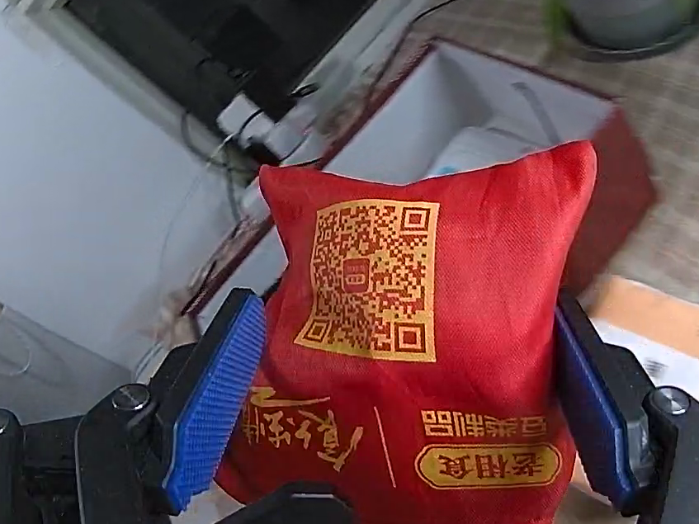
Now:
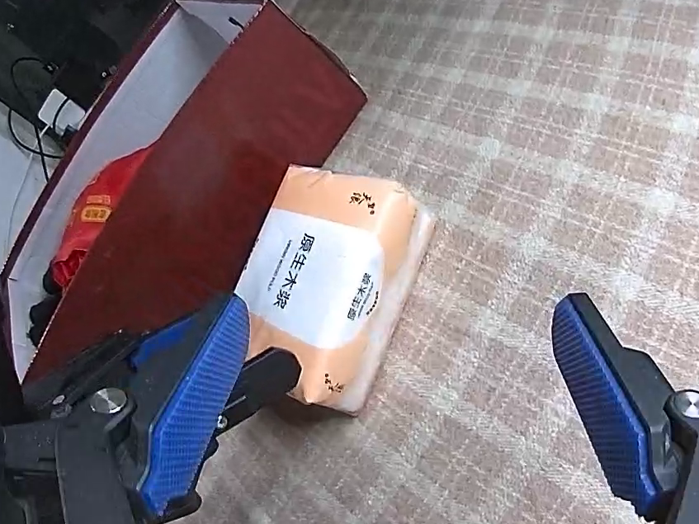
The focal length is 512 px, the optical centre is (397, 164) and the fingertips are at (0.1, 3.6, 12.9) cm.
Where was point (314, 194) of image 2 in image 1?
[656, 317]
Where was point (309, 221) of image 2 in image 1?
[655, 347]
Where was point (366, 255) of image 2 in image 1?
out of view
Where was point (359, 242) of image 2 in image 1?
out of view
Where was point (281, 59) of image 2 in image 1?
[615, 160]
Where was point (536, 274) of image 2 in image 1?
out of view
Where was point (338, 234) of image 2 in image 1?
[694, 368]
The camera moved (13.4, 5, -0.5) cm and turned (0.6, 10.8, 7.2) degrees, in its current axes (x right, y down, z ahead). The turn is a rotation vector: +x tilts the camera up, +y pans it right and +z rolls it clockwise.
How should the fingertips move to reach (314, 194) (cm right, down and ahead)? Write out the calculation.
Match in image 1: (656, 317)
Lens distortion: too large to triangulate
Estimated depth ≈ 25.1 cm
Right of the camera = (x - centre x) × depth / focal length = (314 - 397) × 25.1 / 512 = -4.1 cm
Down from the camera = (y - centre y) × depth / focal length = (194 - 164) × 25.1 / 512 = 1.5 cm
Offset = (right, down, depth) - fingertips = (-4.1, 1.5, 25.1) - (0.1, 3.6, 12.9) = (-4.2, -2.1, 12.2) cm
Is that point where the fingertips would close? no
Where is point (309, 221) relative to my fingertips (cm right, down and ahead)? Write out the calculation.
Match in image 1: (655, 347)
Lens distortion: too large to triangulate
Estimated depth ≈ 24.2 cm
Right of the camera = (x - centre x) × depth / focal length = (309 - 397) × 24.2 / 512 = -4.2 cm
Down from the camera = (y - centre y) × depth / focal length = (221 - 164) × 24.2 / 512 = 2.7 cm
Offset = (right, down, depth) - fingertips = (-4.2, 2.7, 24.2) - (0.1, 3.6, 12.9) = (-4.3, -0.9, 11.3) cm
Is that point where the fingertips would close? no
